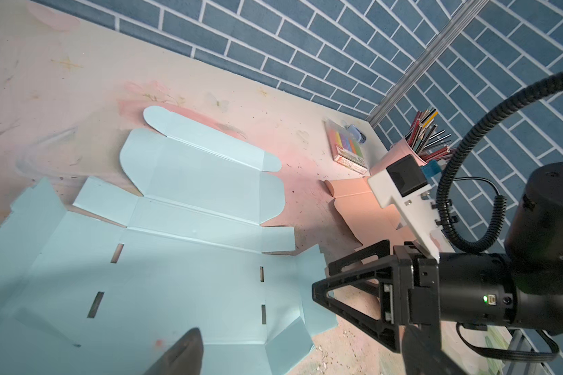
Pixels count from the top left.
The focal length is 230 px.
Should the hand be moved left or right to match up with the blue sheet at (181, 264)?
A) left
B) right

A

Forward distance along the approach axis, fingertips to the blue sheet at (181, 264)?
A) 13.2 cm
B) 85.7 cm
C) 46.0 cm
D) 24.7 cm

A

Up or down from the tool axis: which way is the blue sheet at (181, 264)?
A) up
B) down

B

